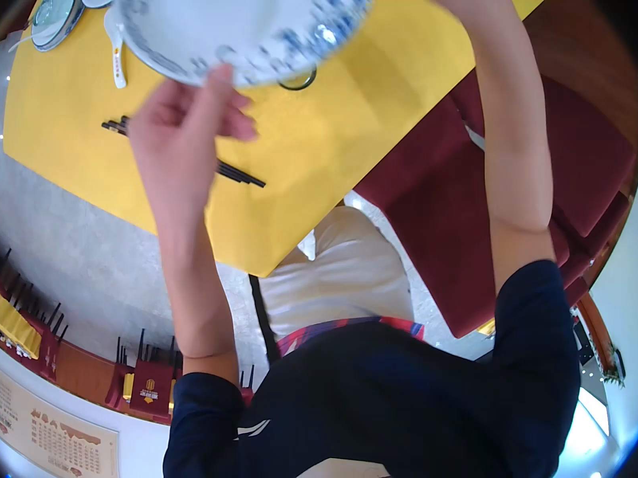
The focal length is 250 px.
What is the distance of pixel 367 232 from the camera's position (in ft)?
1.94

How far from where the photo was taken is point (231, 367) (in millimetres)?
281

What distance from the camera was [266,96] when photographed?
11.37 inches

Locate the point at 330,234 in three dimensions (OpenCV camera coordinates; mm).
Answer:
(28, -11, 608)

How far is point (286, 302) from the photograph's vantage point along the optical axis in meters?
0.53

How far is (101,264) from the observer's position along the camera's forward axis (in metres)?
1.35

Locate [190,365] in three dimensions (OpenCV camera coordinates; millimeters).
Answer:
(-172, 171, 265)

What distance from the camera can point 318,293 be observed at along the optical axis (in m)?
0.51

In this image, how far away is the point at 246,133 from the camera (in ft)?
0.55

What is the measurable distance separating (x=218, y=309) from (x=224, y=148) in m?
0.23

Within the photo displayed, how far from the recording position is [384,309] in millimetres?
472

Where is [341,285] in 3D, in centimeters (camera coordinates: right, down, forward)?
(4.7, 9.7, 50.7)

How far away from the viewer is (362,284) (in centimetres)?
49.7

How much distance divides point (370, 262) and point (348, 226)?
119 mm
